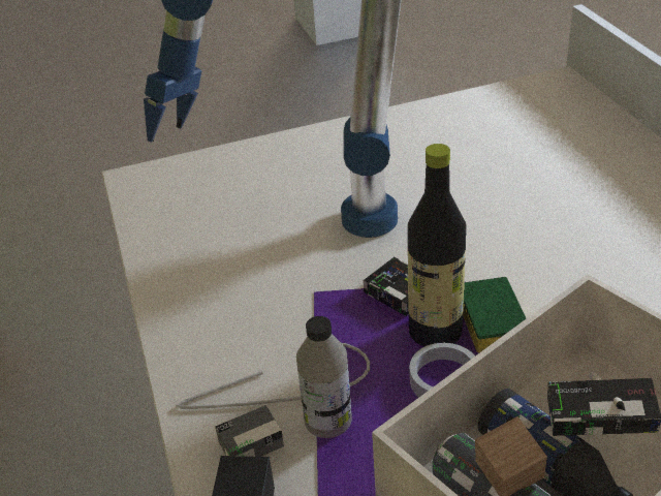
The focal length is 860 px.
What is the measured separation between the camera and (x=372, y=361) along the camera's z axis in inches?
46.93

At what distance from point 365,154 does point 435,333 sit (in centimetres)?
30.7

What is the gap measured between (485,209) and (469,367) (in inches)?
19.71

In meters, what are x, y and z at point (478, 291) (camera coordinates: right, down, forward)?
(0.213, 0.063, 1.240)

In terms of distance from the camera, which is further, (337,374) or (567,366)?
(567,366)

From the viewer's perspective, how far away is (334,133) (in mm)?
1680

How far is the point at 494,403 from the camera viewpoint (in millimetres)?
1033

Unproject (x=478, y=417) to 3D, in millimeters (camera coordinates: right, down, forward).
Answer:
(186, 214, 1084)

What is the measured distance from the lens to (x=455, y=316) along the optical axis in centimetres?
117.7

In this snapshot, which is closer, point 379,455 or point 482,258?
point 379,455

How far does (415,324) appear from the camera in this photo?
1.194 meters

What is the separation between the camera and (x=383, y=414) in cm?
111.6

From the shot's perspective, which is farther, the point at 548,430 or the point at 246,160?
the point at 246,160

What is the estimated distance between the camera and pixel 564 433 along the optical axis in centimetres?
98.0

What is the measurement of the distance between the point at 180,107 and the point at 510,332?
63.6cm

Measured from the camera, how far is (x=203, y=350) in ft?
4.044

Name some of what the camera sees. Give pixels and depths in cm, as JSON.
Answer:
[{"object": "bottle", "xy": [323, 380], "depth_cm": 102.7}, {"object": "sponge", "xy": [490, 310], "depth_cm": 120.8}, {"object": "box", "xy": [250, 434], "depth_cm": 106.7}]

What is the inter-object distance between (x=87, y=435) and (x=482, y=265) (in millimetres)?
1371
